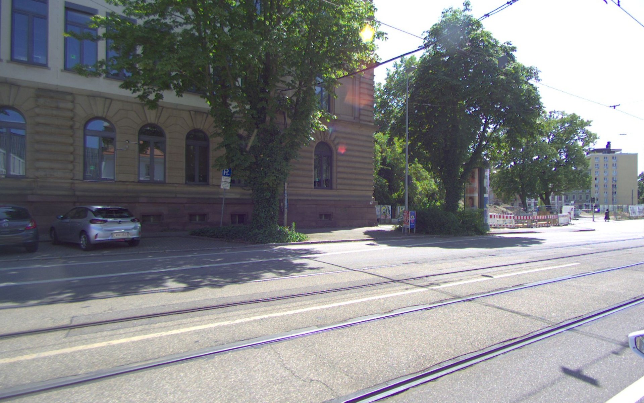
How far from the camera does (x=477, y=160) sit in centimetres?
2099

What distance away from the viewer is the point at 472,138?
20.7 m

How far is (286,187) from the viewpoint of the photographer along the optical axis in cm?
2025

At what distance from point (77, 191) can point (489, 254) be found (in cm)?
1757

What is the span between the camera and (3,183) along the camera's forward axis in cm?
1404

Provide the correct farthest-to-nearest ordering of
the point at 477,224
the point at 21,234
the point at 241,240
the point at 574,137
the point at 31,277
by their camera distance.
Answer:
1. the point at 574,137
2. the point at 477,224
3. the point at 241,240
4. the point at 21,234
5. the point at 31,277

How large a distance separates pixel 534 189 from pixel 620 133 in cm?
4864

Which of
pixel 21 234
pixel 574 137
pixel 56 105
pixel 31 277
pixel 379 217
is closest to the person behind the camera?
pixel 31 277

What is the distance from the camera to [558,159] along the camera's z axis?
2455 inches

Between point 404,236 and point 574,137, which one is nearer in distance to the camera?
point 404,236

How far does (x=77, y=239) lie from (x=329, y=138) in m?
15.0

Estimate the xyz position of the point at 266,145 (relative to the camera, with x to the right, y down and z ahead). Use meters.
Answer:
(-2.41, -2.35, 13.80)

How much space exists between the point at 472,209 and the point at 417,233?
595 cm

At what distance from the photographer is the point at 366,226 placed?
2271 cm

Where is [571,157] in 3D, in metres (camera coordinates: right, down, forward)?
(47.86, -8.71, 64.05)

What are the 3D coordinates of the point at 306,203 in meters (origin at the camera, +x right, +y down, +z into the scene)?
(-1.13, -0.03, 21.05)

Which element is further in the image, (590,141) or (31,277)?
(590,141)

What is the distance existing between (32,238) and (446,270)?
39.3 feet

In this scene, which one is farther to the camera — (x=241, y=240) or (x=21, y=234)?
(x=241, y=240)

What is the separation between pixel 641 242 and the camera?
14.3 meters

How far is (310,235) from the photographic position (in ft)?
53.0

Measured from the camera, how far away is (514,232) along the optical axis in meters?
20.2

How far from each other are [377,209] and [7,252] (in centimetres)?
2250
